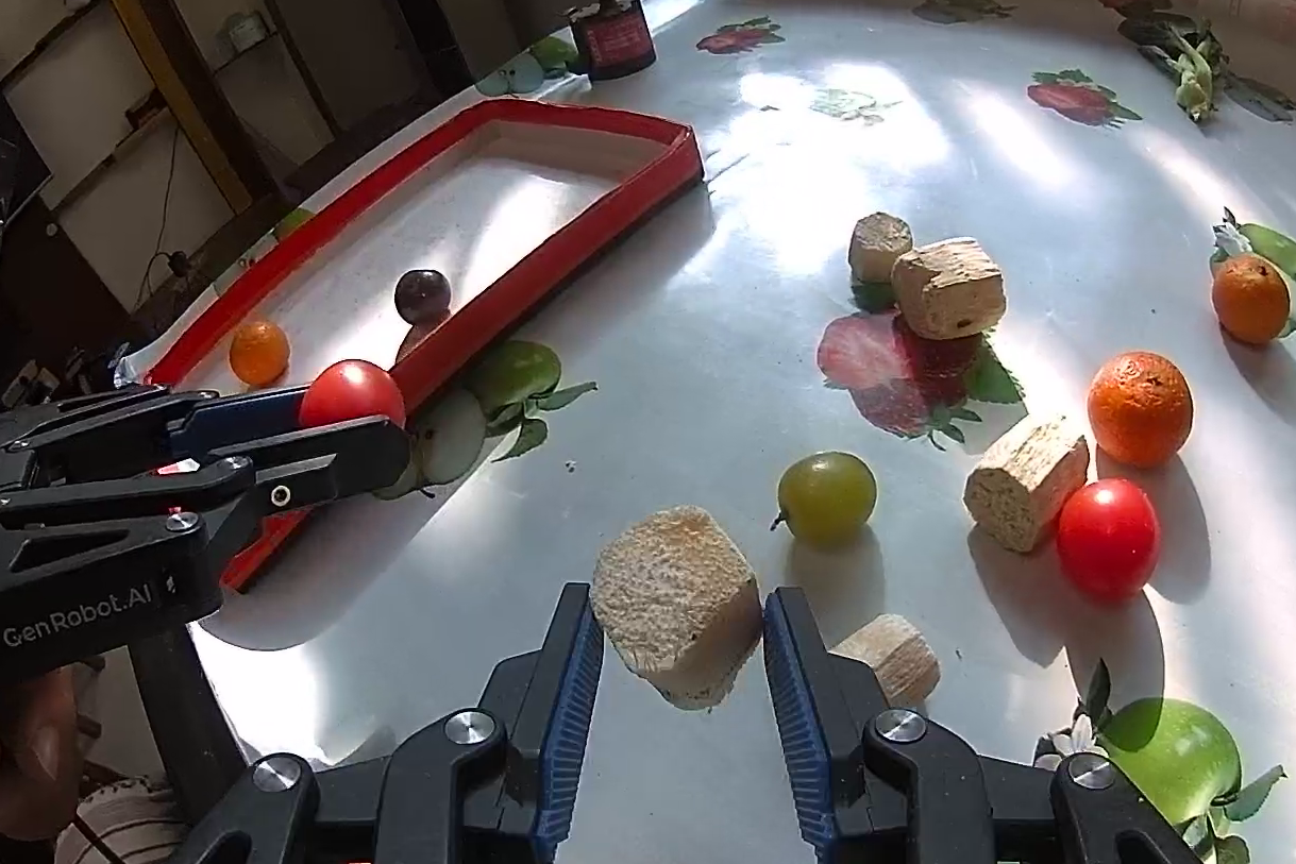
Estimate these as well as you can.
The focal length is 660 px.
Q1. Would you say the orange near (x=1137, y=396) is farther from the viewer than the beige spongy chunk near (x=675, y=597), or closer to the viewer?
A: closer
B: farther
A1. B

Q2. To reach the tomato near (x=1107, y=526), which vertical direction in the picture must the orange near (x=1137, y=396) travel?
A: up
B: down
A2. B

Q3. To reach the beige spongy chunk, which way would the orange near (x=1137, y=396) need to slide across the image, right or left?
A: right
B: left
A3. B

